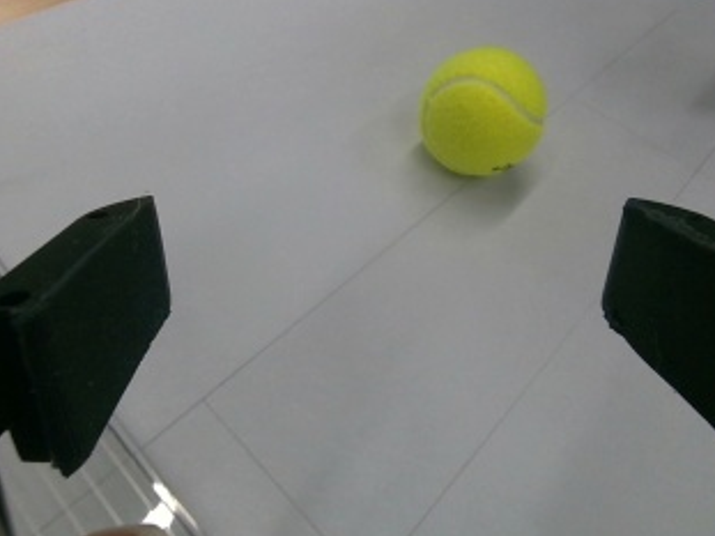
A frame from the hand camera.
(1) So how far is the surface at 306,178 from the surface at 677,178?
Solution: Just about 230 mm.
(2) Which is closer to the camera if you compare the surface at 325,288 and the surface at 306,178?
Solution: It looks like the surface at 325,288 is nearer.
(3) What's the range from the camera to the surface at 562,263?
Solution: Estimated at 258 mm.
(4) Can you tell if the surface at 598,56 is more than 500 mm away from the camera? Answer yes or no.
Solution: no
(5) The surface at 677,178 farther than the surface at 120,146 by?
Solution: Approximately 41 mm.
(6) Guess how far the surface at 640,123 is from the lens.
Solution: That's 339 mm.
